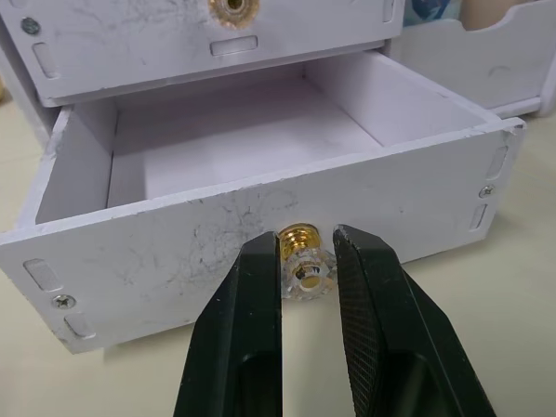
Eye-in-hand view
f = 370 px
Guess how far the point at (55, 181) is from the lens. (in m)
0.111 m
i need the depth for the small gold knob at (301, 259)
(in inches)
3.9 in
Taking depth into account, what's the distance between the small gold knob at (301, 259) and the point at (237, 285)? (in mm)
32 mm
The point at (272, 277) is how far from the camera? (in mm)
72 mm
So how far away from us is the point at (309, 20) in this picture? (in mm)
150 mm
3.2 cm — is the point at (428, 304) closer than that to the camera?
no
